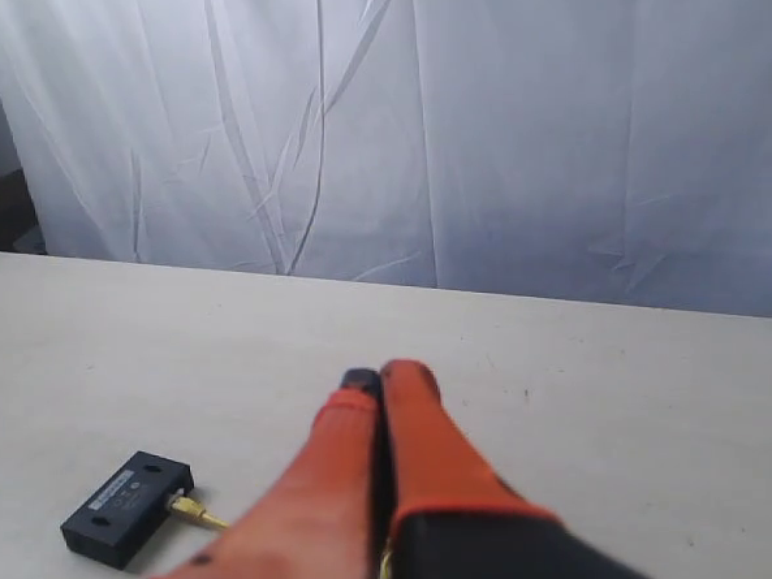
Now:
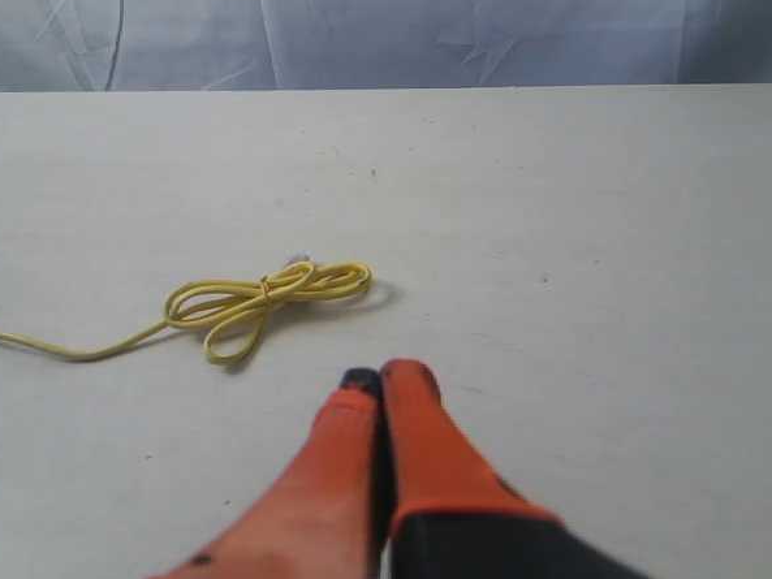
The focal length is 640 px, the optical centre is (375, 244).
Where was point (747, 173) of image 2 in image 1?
out of view
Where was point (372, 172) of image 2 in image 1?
[525, 391]
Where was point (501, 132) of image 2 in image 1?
[649, 360]
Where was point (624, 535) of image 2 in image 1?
out of view
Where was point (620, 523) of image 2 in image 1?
out of view
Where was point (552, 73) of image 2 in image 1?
[702, 287]
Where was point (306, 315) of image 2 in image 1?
hidden
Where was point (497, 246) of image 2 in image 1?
[642, 494]
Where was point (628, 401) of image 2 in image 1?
out of view
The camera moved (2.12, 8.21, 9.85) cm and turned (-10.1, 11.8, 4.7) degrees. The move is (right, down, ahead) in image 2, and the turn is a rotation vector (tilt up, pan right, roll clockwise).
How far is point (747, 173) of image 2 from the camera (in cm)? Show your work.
Same point in image 1: out of view, so can't triangulate
Depth ≈ 49.3 cm
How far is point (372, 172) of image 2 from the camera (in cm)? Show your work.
Same point in image 1: (525, 391)
Lens distortion: small
Without the rotation = (525, 391) rotated by (10.1, -11.8, -4.7) degrees = (395, 266)
Shift in y = 266 - 172 = 94 px
Pixels from centre = 266 - 244 = 22 px
Depth = (focal length * move down - pixels from centre * move ahead) / shift = (640 * 8.21 - 22 * 9.85) / 94 = (5254.4 - 216.7) / 94 = 5037.7 / 94 = 53.6 cm
